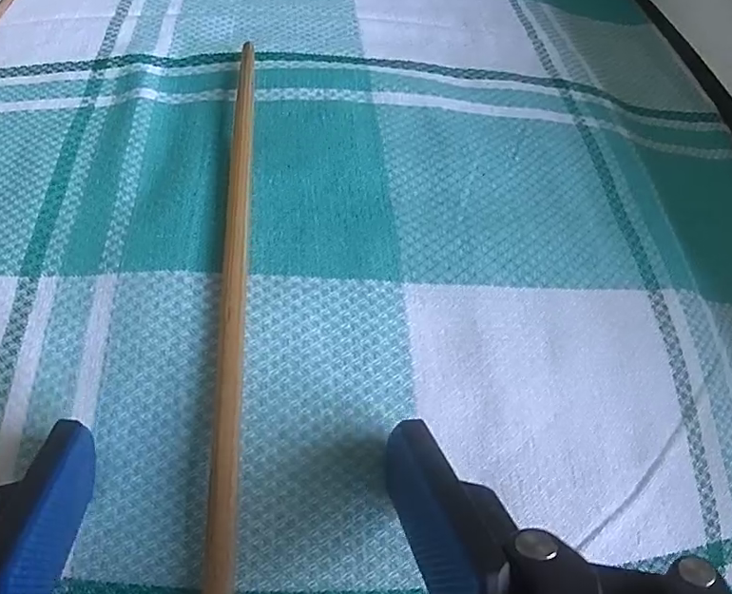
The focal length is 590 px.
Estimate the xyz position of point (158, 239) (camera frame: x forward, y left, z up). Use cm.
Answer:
(14.5, 5.4, 1.5)

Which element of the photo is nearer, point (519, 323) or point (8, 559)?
point (8, 559)

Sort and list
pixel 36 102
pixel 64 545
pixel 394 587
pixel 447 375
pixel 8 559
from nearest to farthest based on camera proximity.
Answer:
1. pixel 8 559
2. pixel 64 545
3. pixel 394 587
4. pixel 447 375
5. pixel 36 102

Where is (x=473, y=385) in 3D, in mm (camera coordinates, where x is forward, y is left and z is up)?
(138, -26, -21)

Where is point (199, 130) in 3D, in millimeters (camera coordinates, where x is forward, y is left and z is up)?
(170, 51, 52)

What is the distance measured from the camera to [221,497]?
0.114m

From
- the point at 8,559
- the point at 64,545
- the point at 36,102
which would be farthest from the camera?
the point at 36,102

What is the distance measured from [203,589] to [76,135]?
14.0cm

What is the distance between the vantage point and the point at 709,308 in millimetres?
166

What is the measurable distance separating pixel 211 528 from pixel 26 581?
0.046 metres

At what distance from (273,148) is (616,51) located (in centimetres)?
18.5

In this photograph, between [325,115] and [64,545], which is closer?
[64,545]

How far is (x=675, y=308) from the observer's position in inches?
6.41

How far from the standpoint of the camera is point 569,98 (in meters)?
0.212

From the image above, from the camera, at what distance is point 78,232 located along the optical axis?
0.144 meters

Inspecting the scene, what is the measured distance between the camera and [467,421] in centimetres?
13.3

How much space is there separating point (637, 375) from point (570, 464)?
3.5 cm

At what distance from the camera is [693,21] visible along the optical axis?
231mm

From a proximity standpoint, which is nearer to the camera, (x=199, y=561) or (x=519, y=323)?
(x=199, y=561)

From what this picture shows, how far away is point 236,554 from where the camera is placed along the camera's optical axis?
108 millimetres

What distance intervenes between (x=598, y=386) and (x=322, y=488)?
0.076 metres

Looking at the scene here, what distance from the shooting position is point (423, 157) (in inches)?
7.03

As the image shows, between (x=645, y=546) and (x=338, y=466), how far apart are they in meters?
0.079
